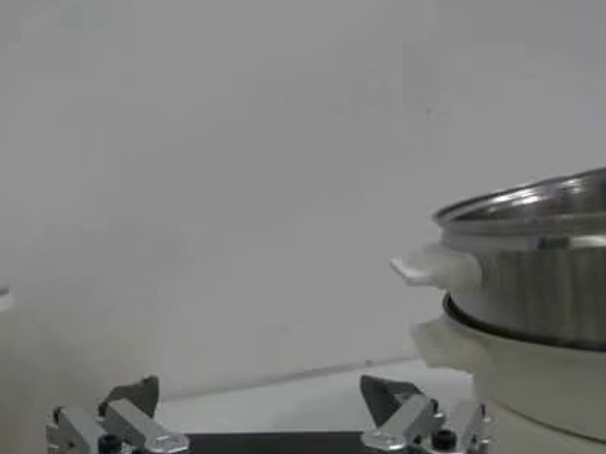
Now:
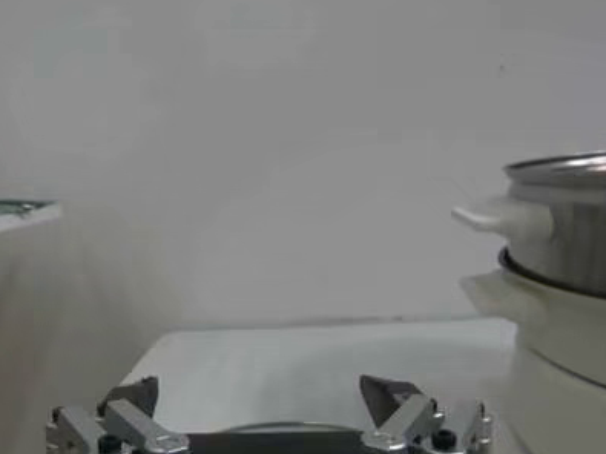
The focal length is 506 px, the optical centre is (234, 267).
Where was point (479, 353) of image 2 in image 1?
[449, 393]
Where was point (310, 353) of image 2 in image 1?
[283, 414]
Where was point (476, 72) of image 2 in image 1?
[405, 119]
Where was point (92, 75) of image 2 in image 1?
[36, 161]
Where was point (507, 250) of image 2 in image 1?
[449, 297]
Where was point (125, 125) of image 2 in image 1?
[73, 205]
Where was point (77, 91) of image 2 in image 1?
[22, 178]
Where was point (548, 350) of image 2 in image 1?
[502, 396]
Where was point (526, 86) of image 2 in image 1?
[454, 127]
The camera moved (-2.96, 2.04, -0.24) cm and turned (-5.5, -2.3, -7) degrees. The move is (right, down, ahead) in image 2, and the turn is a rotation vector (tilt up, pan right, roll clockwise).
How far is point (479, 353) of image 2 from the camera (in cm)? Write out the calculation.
Match in image 1: (449, 393)
Lens distortion: small
With the camera's turn undone = (449, 393) rotated by (5.5, 2.3, 7) degrees = (454, 370)
Disparity in x = 454 - 479 = -25 px
Pixels from centre = 454 - 234 = 220 px
Depth = (focal length * move right - pixels from centre * move ahead) / disparity = (506 * (-2.96) - 220 * (-0.24)) / (-25) = (-1497.76 - (-52.8)) / (-25) = -1444.96 / (-25) = 57.8 cm
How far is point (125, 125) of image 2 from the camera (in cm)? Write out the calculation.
Match in image 1: (73, 205)
Lens distortion: small
With the camera's turn undone = (73, 205) rotated by (5.5, 2.3, 7) degrees = (104, 138)
Disparity in x = 104 - 125 = -21 px
Pixels from centre = 104 - 234 = -130 px
Depth = (focal length * move right - pixels from centre * move ahead) / disparity = (506 * (-2.96) - (-130) * (-0.24)) / (-21) = (-1497.76 - 31.2) / (-21) = -1528.96 / (-21) = 72.8 cm
